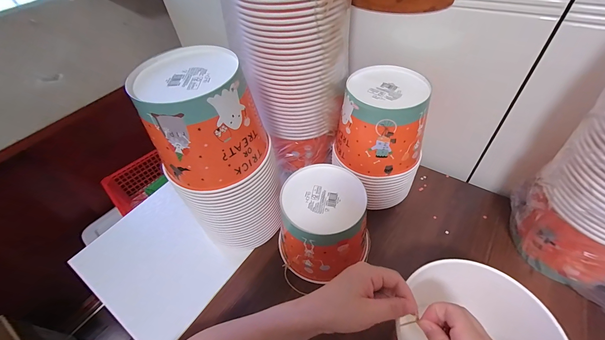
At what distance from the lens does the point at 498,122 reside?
0.476 meters

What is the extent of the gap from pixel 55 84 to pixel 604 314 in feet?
3.947

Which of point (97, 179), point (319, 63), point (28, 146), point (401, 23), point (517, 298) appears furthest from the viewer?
point (97, 179)

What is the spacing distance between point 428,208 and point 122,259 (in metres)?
0.625

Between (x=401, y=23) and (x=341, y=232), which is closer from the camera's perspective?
(x=341, y=232)

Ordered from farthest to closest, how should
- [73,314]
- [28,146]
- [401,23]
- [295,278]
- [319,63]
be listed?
[73,314], [28,146], [401,23], [295,278], [319,63]

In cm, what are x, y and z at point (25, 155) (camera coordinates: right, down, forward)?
(-71.6, -3.7, 69.8)

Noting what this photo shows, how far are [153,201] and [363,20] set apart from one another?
568 mm

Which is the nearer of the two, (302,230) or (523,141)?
(302,230)

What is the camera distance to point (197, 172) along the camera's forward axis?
34.4cm

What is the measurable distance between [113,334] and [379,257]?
1.256 metres

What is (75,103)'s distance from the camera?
2.780 feet

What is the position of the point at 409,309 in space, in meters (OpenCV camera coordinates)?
(0.108, 0.141, 0.273)

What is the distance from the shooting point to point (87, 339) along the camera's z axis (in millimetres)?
1082

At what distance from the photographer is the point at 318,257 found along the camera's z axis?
40.4 cm

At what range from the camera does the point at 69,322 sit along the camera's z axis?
1.053 m

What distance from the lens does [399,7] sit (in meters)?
0.444

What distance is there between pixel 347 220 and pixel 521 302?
21.4 cm

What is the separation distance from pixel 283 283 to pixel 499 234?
0.396 m

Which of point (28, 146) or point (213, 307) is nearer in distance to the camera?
point (213, 307)

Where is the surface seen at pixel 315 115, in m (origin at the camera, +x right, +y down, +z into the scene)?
(0.023, -0.096, 0.474)

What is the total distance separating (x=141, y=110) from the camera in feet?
0.977

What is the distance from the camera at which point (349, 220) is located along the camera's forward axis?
14.75 inches
